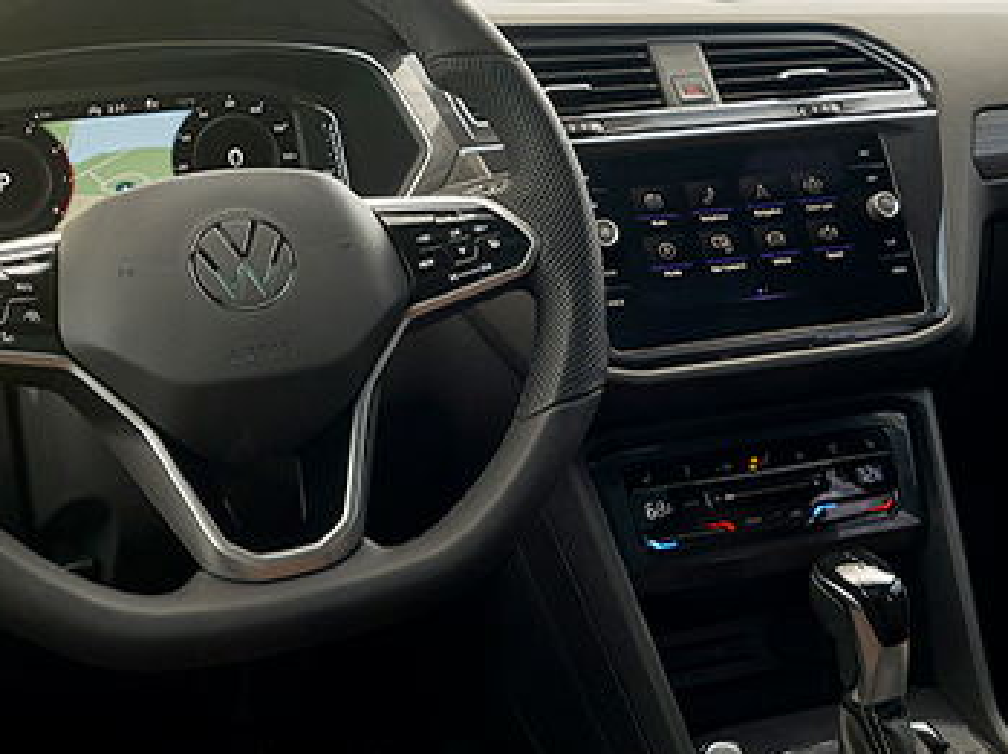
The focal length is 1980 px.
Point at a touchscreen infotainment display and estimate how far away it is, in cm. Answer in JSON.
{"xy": [749, 238], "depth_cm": 128.8}
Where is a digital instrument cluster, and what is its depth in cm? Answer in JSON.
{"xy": [90, 157], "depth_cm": 107.0}
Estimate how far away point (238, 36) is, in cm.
110.3
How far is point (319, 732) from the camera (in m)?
1.466
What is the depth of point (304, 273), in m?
0.959
